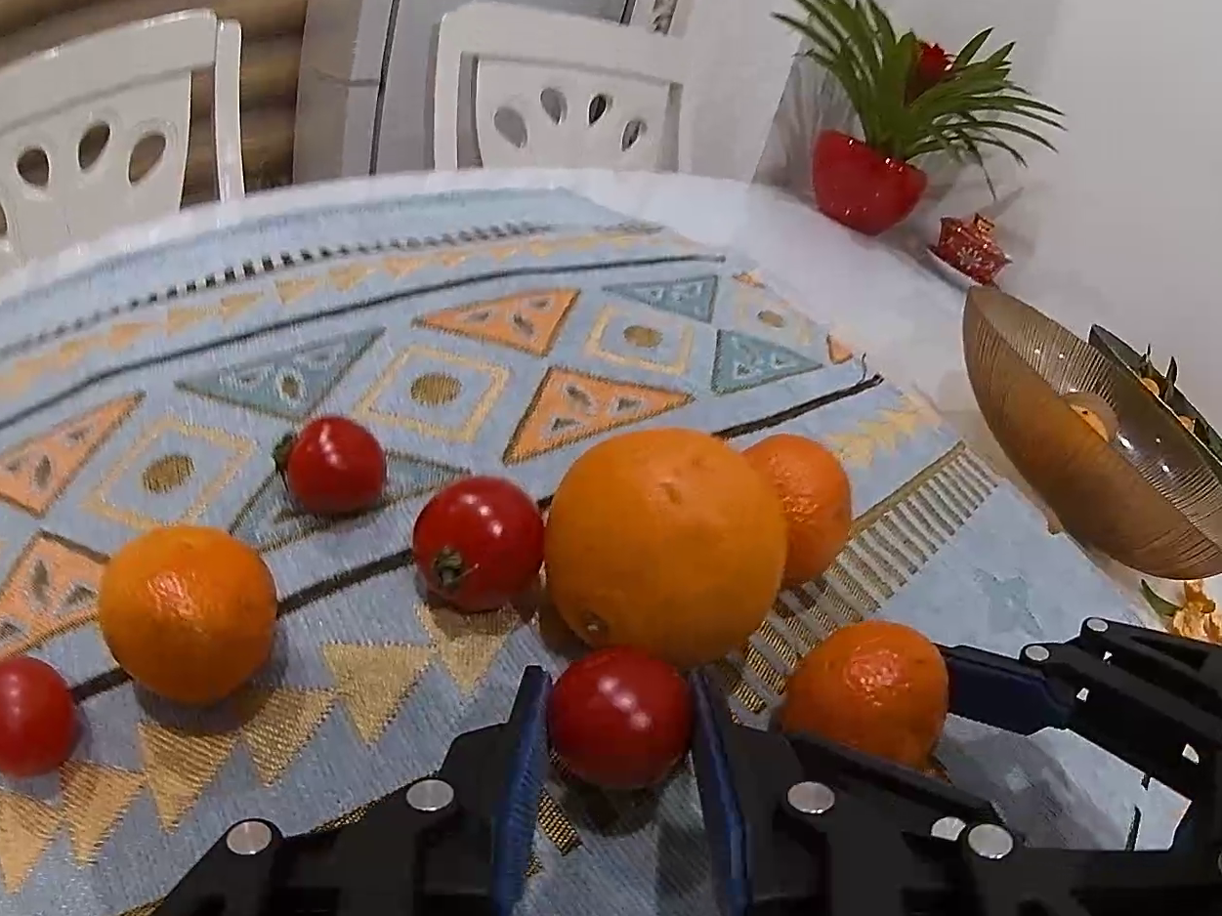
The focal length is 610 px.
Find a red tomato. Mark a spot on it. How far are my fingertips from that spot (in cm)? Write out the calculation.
Where the fingertips would meet: at (615, 694), depth ≈ 13.1 cm
Red tomato: at (618, 719), depth ≈ 10.9 cm
Forward = object depth - fingertip depth = 10.9 - 13.1 = -2.2 cm
Right of the fingertips ≈ 0.1 cm
Down from the fingertips ≈ -0.1 cm
Straight-line distance = √(forward² + right² + down²) = √((-2.2)² + 0.1² + (-0.1)²) = 2.2 cm
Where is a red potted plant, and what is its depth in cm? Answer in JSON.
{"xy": [917, 97], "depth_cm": 52.1}
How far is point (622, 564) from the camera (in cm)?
12.3
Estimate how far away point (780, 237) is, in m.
0.51
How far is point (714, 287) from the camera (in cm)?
32.2
